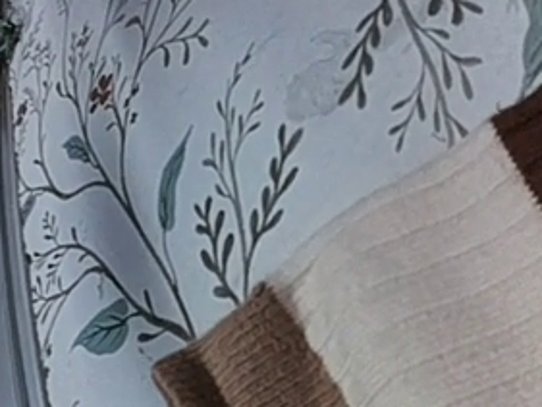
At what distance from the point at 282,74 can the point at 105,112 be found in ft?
0.302

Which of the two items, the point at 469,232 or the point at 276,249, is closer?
the point at 469,232

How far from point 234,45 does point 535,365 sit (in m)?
0.122

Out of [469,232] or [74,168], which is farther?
[74,168]

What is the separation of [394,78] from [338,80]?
1.6cm

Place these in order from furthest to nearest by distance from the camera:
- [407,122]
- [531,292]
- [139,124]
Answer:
[139,124]
[407,122]
[531,292]

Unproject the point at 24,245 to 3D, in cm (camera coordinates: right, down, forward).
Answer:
(-9.7, 1.5, 24.7)

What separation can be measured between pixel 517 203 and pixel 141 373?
107 mm

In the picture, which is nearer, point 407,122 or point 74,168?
point 407,122

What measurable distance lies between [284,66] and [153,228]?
0.183 ft

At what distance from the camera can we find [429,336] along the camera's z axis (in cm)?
8.8

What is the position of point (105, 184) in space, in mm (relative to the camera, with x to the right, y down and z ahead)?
(-53, -7, 206)

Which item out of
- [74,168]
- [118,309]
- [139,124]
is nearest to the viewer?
[118,309]

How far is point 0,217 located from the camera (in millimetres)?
280

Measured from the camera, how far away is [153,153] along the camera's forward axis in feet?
0.615

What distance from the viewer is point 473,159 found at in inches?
3.81

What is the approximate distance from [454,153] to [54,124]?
0.200 metres

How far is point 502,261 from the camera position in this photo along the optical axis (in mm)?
87

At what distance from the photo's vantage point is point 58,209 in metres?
0.229

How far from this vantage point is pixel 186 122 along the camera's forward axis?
178 mm

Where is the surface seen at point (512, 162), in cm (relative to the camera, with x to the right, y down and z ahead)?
(3.5, -0.6, 9.2)

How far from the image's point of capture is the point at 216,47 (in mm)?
180

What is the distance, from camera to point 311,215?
0.427ft
